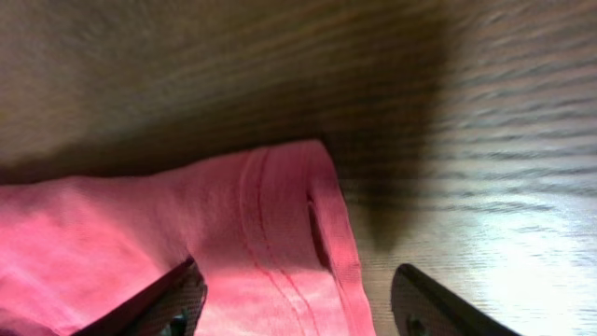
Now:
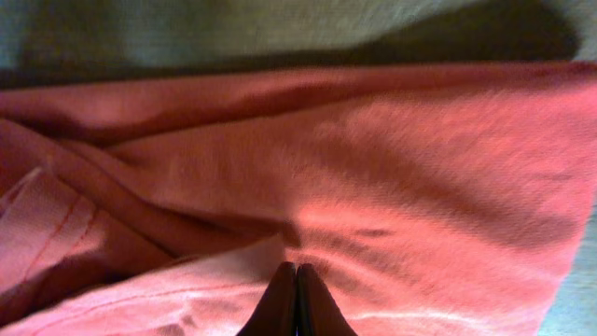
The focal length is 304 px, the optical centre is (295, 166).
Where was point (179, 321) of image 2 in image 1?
out of view
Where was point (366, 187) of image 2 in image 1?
out of view
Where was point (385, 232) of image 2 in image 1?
out of view
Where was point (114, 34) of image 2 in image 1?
out of view
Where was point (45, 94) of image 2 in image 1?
out of view
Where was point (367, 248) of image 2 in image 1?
out of view
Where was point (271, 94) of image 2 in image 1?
out of view
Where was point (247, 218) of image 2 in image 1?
out of view
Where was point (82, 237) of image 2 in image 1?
out of view
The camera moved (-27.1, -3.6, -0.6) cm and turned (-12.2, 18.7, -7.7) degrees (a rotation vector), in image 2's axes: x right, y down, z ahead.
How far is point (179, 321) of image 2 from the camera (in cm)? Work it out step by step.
Match in image 1: out of view, so can't triangulate
Estimated depth ≈ 11.8 cm
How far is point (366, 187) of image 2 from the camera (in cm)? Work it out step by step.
Match in image 1: out of view, so can't triangulate
Estimated depth ≈ 8.8 cm
